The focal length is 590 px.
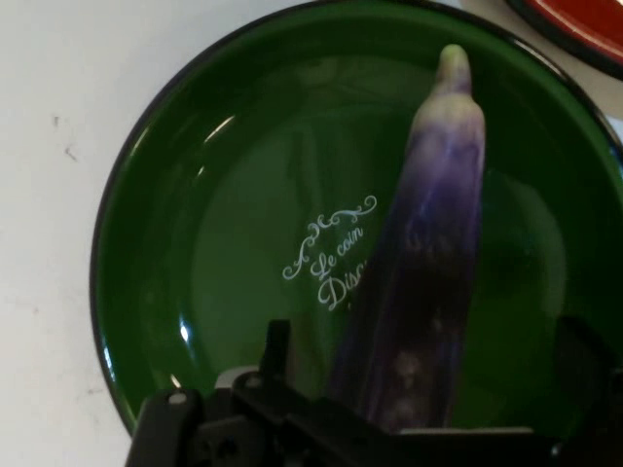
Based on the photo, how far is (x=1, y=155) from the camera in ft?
1.053

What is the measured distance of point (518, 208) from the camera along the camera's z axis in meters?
0.233

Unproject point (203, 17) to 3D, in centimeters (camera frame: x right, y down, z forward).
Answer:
(-5.2, -10.3, 28.3)

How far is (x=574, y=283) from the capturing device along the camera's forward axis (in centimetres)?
22.2

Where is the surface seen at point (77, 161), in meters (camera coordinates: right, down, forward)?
(-0.121, -0.037, 0.305)

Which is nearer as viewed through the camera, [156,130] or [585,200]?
[585,200]

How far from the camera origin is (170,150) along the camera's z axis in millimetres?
268

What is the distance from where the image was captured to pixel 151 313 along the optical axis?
0.903 feet

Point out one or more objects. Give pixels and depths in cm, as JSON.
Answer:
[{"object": "purple eggplant", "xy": [428, 263], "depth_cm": 21.3}]

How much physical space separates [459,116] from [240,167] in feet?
0.344

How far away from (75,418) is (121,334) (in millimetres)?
71

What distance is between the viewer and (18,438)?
1.030 ft

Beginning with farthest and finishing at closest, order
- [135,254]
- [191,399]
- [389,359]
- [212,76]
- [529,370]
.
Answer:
1. [135,254]
2. [212,76]
3. [529,370]
4. [389,359]
5. [191,399]

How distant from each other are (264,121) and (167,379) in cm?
12.6

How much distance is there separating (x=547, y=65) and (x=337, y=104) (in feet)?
0.283

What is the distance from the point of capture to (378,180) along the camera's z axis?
9.92 inches

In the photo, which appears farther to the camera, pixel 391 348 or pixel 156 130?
pixel 156 130

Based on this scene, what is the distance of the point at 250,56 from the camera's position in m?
0.248
